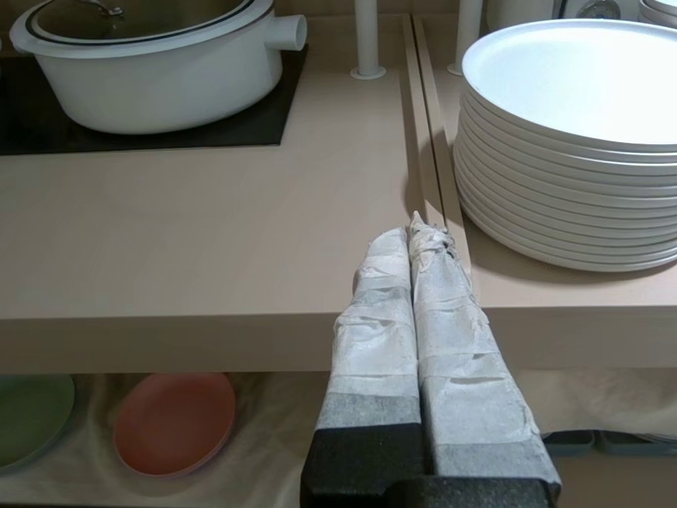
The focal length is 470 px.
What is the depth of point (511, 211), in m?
0.384
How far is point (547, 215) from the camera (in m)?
0.361
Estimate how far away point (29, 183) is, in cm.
53.4
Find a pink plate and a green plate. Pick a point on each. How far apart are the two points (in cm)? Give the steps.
Pink plate: pixel (180, 407), depth ≈ 77.8 cm
Green plate: pixel (11, 412), depth ≈ 78.4 cm
Difference in the image plane ≈ 29.0 cm
Depth difference = 78.4 - 77.8 = 0.6 cm
Straight-line distance = √(difference in the image plane² + depth difference²) = √(29.0² + 0.6²) = 29.0 cm
